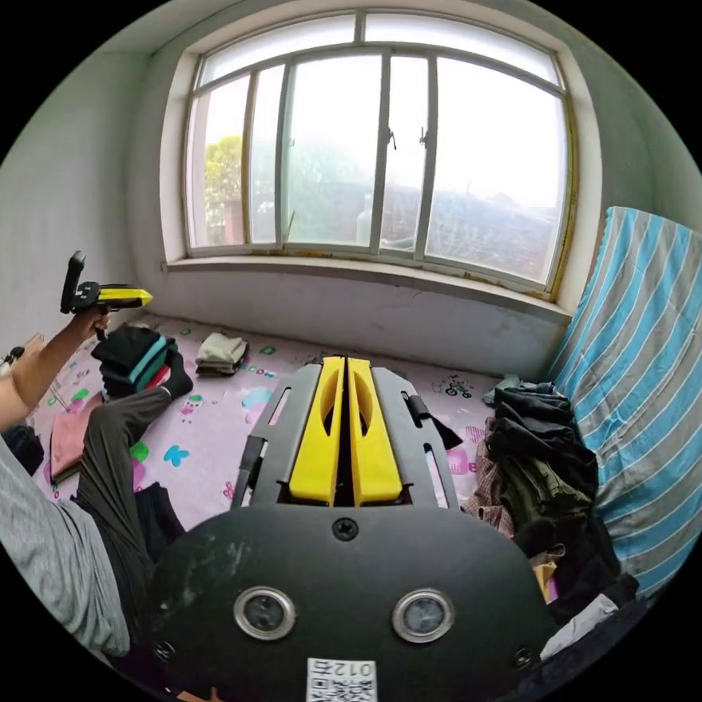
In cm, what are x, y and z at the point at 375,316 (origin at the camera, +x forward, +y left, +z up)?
(118.6, -13.3, 18.4)

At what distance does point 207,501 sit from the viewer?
535 millimetres

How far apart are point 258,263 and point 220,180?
0.817 m

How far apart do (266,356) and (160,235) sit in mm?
1357

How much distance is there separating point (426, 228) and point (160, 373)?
163.8cm

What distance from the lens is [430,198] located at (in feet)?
3.270

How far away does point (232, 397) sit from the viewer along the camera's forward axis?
3.083ft

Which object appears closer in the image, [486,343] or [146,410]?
[146,410]

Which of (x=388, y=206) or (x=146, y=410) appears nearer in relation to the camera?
(x=146, y=410)

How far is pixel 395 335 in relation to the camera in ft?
3.977

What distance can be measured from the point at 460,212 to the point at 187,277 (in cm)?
187.5

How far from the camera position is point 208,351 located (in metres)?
1.032

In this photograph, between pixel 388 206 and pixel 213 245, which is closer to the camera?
pixel 388 206

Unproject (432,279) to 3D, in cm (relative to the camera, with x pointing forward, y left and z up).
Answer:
(101.6, -39.5, 34.7)

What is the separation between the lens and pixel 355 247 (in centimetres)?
121.5

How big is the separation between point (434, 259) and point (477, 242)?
10.84 inches

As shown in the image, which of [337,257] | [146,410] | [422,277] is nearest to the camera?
[146,410]

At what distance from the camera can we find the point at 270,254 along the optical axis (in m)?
1.319

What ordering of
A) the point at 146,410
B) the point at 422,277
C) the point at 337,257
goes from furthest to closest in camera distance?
1. the point at 337,257
2. the point at 422,277
3. the point at 146,410

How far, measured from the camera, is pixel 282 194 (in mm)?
1134

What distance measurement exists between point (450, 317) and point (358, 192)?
859 mm

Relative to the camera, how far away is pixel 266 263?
1169 mm

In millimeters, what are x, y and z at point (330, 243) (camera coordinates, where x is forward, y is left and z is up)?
(1254, 120, 646)
